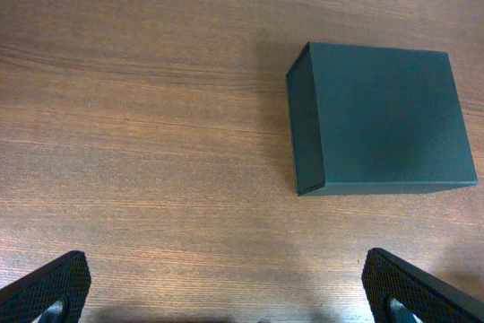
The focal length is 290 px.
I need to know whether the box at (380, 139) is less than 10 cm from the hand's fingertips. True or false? false
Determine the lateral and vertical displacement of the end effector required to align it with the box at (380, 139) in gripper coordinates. right by 17.9 cm; down by 5.4 cm
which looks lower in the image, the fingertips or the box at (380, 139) the fingertips
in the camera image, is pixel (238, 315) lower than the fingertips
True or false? true
